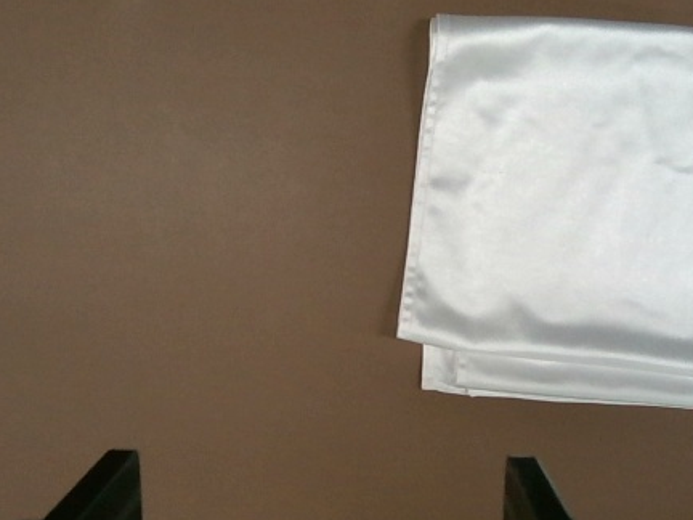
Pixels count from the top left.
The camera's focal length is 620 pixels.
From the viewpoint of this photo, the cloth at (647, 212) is 581 mm away.
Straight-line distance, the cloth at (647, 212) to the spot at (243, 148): 391 mm.
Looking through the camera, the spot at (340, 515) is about 611 mm away.
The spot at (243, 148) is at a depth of 601 mm.
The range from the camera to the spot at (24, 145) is 611 mm.
